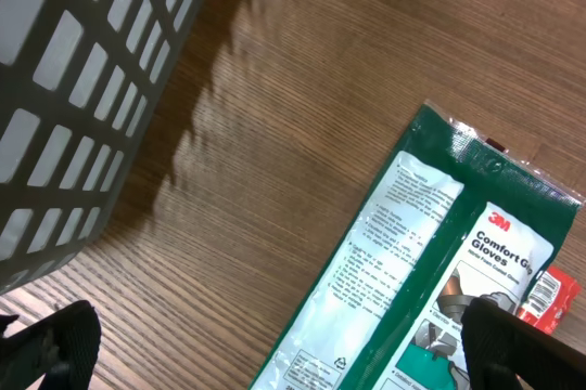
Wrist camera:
Q: Which side would I find the red packet at (556, 290) on relative to my fingers, left or right? Reply in plain English.
A: In the photo, the red packet at (556, 290) is found to the right of the gripper.
Q: Along the gripper's pointing direction, would the red packet at (556, 290) lie beyond a 11 in advance?
A: no
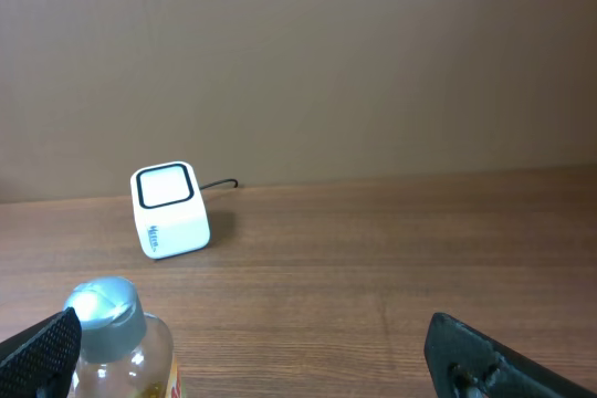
Q: Which side would I find the bottle at (127, 365) on relative to my fingers, left or right? Reply in plain English.
A: In the photo, the bottle at (127, 365) is found to the left of the gripper.
Q: Along the gripper's pointing direction, would the bottle at (127, 365) lie beyond a 2 in advance?
A: no
